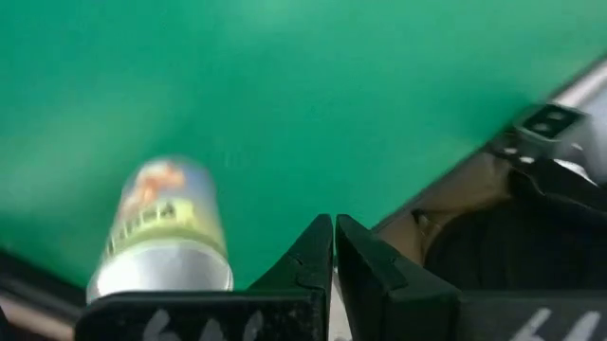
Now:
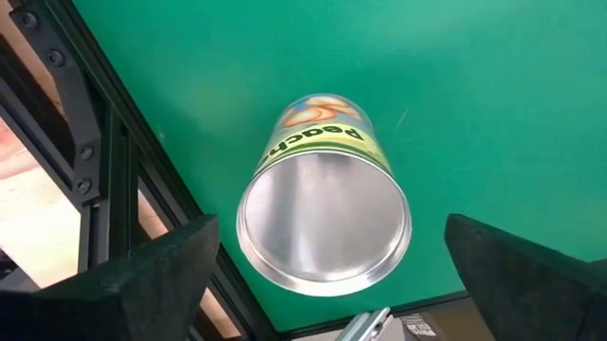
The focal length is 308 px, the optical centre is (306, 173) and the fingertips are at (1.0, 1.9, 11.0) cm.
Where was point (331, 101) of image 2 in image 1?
[155, 172]
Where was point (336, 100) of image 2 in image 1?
[160, 169]
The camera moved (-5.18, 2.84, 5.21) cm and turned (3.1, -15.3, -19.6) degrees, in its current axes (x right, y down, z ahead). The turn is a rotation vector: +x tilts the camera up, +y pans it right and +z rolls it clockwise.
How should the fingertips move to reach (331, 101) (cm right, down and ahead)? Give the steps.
Same point in image 1: (155, 172)
Lens distortion: small
With the camera's turn undone = (155, 172) rotated by (-3.1, 15.3, 19.6) degrees = (251, 155)
Parallax in x = 251 - 331 = -80 px
Pixels from centre = 251 - 306 = -55 px
Depth = (focal length · move right - pixels from centre · move ahead) / parallax = (308 · (-5.18) - (-55) · 5.21) / (-80) = (-1595.44 - (-286.55)) / (-80) = -1308.89 / (-80) = 16.4 cm
Right of the camera = (x - centre x) · depth / focal length = (331 - 306) · 16.4 / 308 = 1.3 cm
Down from the camera = (y - centre y) · depth / focal length = (101 - 173) · 16.4 / 308 = -3.8 cm
Offset = (right, down, depth) - fingertips = (1.3, -3.8, 16.4) - (1.0, 1.9, 11.0) = (0.3, -5.7, 5.4) cm
Between the fingers? no
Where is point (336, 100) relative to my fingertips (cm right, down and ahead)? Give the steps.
Same point in image 1: (160, 169)
Lens distortion: small
With the camera's turn undone = (160, 169) rotated by (-3.1, 15.3, 19.6) degrees = (256, 154)
Parallax in x = 256 - 336 = -80 px
Pixels from centre = 256 - 306 = -50 px
Depth = (focal length · move right - pixels from centre · move ahead) / parallax = (308 · (-5.18) - (-50) · 5.21) / (-80) = (-1595.44 - (-260.5)) / (-80) = -1334.94 / (-80) = 16.7 cm
Right of the camera = (x - centre x) · depth / focal length = (336 - 306) · 16.7 / 308 = 1.6 cm
Down from the camera = (y - centre y) · depth / focal length = (100 - 173) · 16.7 / 308 = -4.0 cm
Offset = (right, down, depth) - fingertips = (1.6, -4.0, 16.7) - (1.0, 1.9, 11.0) = (0.6, -5.9, 5.7) cm
Between the fingers? no
